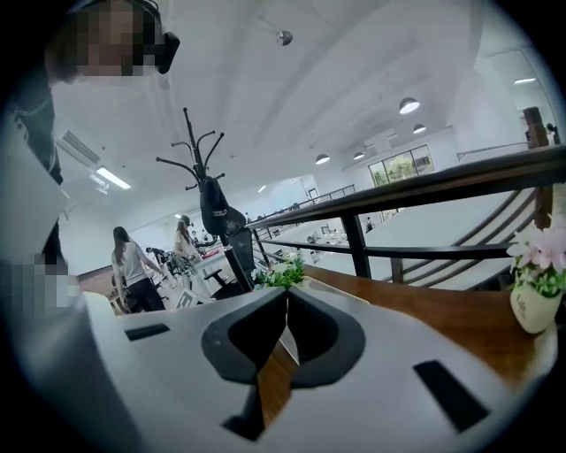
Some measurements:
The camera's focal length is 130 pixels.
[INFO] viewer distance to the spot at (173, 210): 3.34 m
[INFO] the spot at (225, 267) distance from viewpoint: 1.68 m
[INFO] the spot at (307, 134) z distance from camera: 4.27 m
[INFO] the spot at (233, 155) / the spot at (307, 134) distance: 2.66 m
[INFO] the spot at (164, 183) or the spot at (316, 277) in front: The spot at (316, 277)
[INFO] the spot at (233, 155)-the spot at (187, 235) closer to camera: The spot at (187, 235)
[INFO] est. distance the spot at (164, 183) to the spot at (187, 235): 2.53 m
